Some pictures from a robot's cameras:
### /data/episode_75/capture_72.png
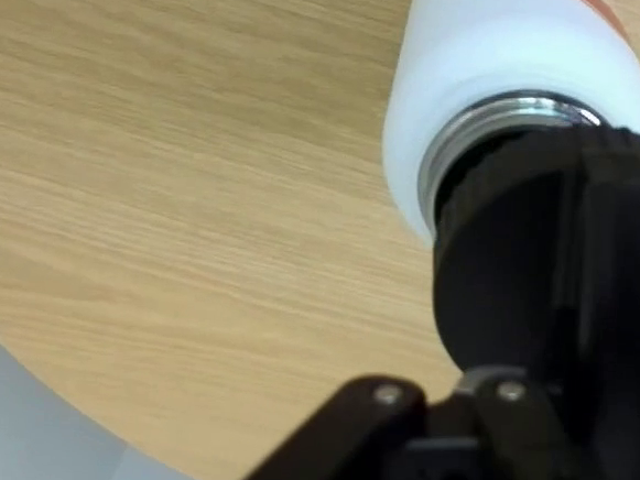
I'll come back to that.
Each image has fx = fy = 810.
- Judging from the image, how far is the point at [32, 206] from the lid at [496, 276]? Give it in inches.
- 17.0 inches.
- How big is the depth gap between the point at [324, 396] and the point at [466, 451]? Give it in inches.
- 19.2 inches.
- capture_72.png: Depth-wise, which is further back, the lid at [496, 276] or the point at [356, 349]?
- The point at [356, 349].
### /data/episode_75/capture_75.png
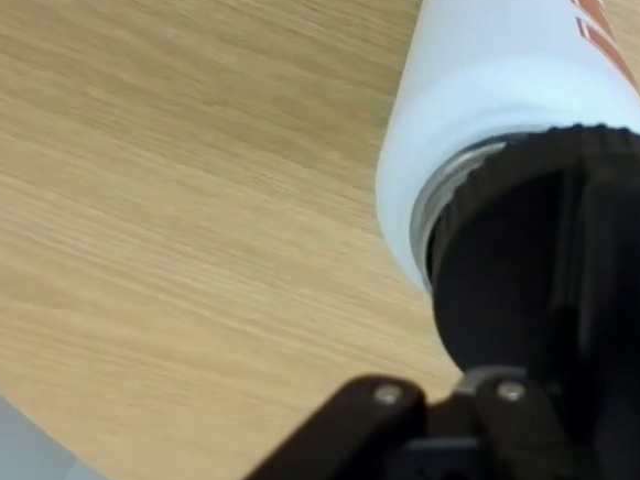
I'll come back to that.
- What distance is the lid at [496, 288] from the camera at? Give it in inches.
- 6.9 inches.
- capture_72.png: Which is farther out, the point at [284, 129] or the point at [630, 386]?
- The point at [284, 129].
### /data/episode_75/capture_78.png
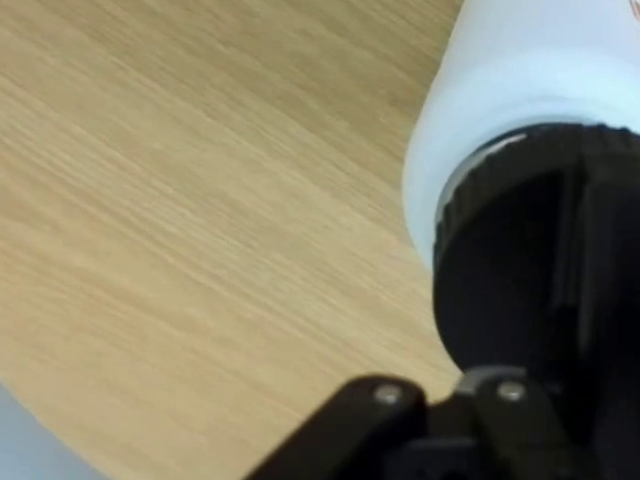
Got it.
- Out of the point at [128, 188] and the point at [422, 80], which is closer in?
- The point at [422, 80].
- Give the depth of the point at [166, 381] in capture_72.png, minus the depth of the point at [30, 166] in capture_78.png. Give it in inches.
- 3.9 inches.
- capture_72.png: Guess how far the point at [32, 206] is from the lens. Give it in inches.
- 21.5 inches.
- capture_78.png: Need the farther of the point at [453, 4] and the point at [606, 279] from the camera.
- The point at [453, 4].
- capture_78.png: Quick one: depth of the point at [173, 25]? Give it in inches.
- 17.7 inches.
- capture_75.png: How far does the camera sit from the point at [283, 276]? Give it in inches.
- 20.4 inches.
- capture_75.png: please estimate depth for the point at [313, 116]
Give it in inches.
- 18.1 inches.
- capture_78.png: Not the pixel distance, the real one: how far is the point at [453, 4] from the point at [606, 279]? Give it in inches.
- 12.0 inches.
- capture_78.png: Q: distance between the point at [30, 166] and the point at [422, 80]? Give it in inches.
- 9.6 inches.
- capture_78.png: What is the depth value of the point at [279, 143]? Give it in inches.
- 18.4 inches.
